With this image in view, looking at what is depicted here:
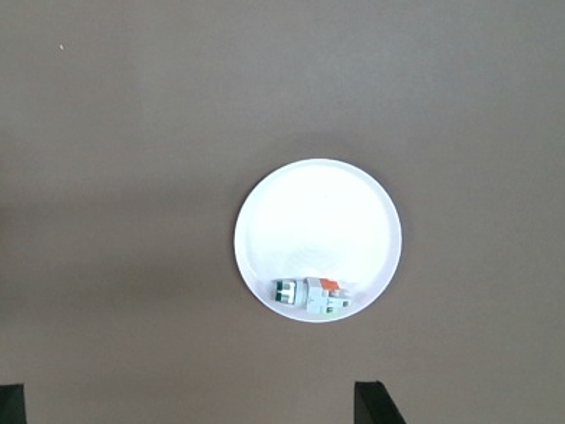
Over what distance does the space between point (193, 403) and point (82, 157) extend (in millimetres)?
317

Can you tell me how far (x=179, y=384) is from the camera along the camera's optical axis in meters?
0.661

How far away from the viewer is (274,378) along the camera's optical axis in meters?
0.668

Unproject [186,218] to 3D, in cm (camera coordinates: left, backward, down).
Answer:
(11.0, -63.0, 0.7)

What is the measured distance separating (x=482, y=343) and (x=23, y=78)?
0.607 m

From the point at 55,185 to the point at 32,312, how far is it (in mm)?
154

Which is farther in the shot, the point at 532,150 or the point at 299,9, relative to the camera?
the point at 532,150

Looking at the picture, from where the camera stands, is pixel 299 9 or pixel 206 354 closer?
pixel 299 9

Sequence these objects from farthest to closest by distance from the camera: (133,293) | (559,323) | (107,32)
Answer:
(559,323) → (133,293) → (107,32)

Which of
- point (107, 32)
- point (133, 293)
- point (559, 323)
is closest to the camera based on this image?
point (107, 32)

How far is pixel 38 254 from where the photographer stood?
624 mm

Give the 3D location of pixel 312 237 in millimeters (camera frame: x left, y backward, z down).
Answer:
(-32, -640, 28)

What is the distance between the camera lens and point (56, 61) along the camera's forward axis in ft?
1.937

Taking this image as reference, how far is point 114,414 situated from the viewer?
0.661 meters

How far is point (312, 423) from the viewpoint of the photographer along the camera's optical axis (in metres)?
0.680

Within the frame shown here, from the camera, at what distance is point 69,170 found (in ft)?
2.005

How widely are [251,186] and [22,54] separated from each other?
0.970 ft

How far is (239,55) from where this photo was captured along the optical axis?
60.5 cm

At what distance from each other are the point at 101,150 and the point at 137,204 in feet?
0.238

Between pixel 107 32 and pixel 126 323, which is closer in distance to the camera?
pixel 107 32

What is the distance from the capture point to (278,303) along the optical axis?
636 mm

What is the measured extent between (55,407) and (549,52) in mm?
697

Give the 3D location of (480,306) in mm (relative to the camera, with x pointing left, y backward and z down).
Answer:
(-226, -672, 108)
